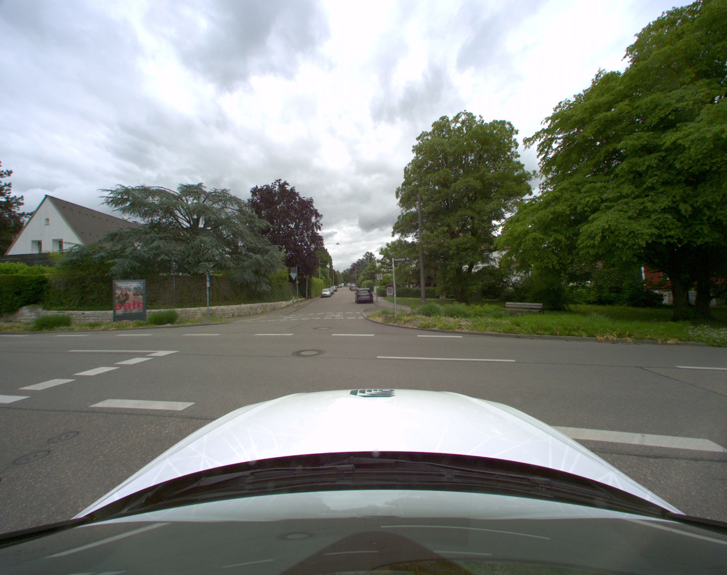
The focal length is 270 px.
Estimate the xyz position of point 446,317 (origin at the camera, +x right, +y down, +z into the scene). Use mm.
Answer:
(3368, 1363, 11816)

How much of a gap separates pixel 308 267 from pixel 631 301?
115ft

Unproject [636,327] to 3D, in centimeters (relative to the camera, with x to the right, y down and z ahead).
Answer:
(889, 136, 903)

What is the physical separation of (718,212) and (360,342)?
1222 cm

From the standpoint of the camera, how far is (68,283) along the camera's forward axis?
1743 centimetres

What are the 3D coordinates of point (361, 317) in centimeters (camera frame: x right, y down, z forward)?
(-38, 182, 1578)

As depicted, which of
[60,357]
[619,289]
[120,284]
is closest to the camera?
[60,357]

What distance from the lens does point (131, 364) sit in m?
6.21

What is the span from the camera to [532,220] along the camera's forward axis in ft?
41.8

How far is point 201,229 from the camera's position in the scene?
2060 cm

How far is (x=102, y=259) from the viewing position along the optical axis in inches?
668

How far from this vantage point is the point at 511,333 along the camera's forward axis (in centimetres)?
912

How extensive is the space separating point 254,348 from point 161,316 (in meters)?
10.5

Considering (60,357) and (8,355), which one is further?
(8,355)

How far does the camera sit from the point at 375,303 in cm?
2682

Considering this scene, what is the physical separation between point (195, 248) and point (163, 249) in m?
1.78

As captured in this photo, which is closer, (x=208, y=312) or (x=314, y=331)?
(x=314, y=331)

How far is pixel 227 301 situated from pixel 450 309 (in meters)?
17.1

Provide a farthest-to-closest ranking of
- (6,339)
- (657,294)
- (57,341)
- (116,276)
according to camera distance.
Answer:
1. (657,294)
2. (116,276)
3. (6,339)
4. (57,341)

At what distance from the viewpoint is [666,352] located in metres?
6.72

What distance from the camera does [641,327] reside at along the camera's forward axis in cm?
863

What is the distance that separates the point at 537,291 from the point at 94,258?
102 feet

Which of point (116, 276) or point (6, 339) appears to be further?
point (116, 276)
